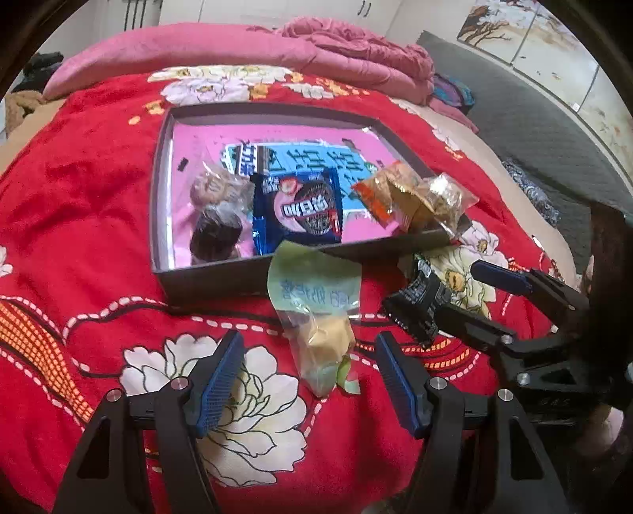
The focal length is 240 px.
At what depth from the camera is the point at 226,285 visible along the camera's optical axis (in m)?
0.14

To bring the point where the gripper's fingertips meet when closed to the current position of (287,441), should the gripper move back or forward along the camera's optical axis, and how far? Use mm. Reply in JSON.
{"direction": "back", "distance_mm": 24}

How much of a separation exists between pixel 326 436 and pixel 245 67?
0.62 metres

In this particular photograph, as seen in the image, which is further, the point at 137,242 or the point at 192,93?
the point at 192,93

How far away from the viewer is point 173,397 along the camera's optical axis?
0.210 feet

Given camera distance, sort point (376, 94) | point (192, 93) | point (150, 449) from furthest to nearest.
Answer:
1. point (376, 94)
2. point (192, 93)
3. point (150, 449)

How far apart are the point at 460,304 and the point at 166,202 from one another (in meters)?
0.27

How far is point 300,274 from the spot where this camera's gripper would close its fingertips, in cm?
3.5

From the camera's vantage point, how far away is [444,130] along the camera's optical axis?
640 millimetres

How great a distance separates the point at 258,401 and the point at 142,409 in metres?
0.07

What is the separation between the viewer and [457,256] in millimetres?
238

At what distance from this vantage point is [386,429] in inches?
4.97

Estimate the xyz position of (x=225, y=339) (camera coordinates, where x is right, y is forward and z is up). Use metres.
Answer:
(-0.040, 0.105, -0.031)

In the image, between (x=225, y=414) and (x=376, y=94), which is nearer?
(x=225, y=414)

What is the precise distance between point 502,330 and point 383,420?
0.297 ft

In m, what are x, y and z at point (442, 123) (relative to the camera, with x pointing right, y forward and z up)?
(0.546, 0.775, 0.613)

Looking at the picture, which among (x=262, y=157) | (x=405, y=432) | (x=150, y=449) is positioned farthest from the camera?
(x=262, y=157)

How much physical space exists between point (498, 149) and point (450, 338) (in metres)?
1.56

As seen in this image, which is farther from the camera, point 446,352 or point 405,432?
point 446,352

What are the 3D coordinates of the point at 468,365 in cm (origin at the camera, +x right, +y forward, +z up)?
(13.2, 16.5, -8.0)

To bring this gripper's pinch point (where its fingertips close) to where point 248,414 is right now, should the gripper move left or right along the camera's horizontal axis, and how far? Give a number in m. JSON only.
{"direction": "left", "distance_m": 0.033}

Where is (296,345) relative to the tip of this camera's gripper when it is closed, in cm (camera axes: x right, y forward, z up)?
(-0.8, -0.1, -0.6)

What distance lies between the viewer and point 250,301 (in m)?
0.15

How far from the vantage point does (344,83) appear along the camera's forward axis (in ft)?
1.94

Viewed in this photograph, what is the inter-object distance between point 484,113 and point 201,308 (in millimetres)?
1827

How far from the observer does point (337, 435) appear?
4.65 inches

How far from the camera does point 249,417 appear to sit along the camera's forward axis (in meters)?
0.11
